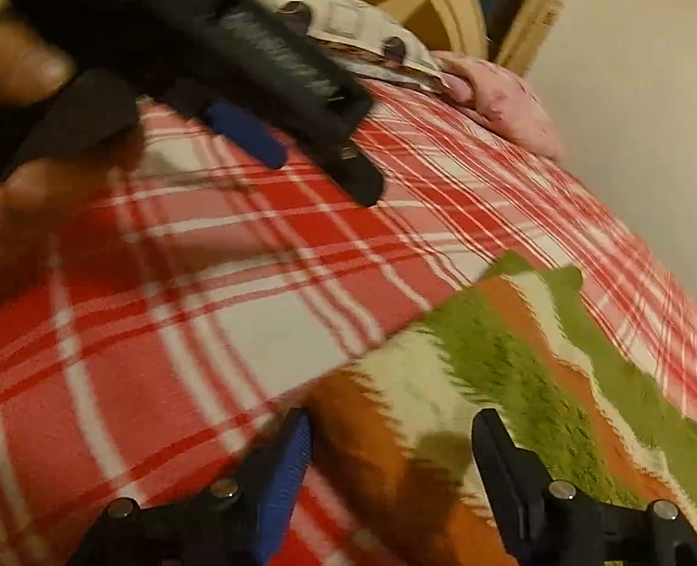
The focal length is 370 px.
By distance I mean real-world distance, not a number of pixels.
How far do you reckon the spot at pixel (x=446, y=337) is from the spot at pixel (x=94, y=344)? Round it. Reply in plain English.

Straight-line distance, the spot at pixel (x=446, y=337) to the spot at pixel (x=94, y=344): 13 centimetres.

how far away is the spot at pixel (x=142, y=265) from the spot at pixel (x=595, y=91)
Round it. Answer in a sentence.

The distance from the spot at pixel (x=595, y=91) to the spot at pixel (x=142, y=265) is 189 centimetres.

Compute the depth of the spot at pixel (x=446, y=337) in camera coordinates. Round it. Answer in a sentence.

The estimated depth of the spot at pixel (x=446, y=337) from the camera is 14 centimetres.

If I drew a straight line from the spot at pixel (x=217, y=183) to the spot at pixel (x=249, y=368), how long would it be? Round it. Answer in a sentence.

The 3D distance between the spot at pixel (x=217, y=183) and the spot at pixel (x=249, y=368) comes to 13 centimetres.

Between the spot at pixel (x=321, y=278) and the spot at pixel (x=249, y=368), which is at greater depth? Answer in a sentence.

For the spot at pixel (x=321, y=278) versus the spot at pixel (x=249, y=368), the deeper object is the spot at pixel (x=321, y=278).

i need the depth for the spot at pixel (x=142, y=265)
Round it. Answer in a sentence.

Looking through the camera, the spot at pixel (x=142, y=265) is about 14 centimetres away.

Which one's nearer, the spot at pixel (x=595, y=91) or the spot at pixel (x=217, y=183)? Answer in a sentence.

Looking at the spot at pixel (x=595, y=91) and the spot at pixel (x=217, y=183), the camera sits closer to the spot at pixel (x=217, y=183).

